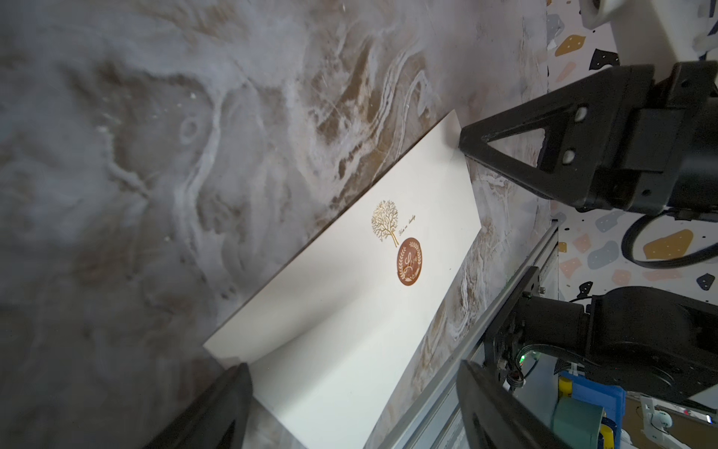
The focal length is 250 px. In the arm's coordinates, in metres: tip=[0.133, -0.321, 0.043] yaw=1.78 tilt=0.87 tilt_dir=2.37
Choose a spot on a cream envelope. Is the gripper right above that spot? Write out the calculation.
Cream envelope: at (327, 334)
Spot straight below the gripper: (309, 349)
Error right in the image ≈ 0.010 m
Error up in the image ≈ 0.004 m
Image right, in the arm's axes = (cos(yaw), sin(yaw)) = (cos(1.78), sin(1.78)) = (-0.208, 0.978)
Image up, in the arm's axes = (-sin(yaw), cos(yaw)) = (-0.978, -0.208)
Move = error right * image right + error up * image up = 0.010 * (-0.208, 0.978) + 0.004 * (-0.978, -0.208) = (-0.006, 0.009) m
Target = tip + move = (0.133, -0.321) + (-0.006, 0.009) = (0.127, -0.312) m
Length of the move = sqrt((-0.006)^2 + 0.009^2) = 0.011 m
Lined up (within 0.02 m)? 0.011 < 0.02, so yes
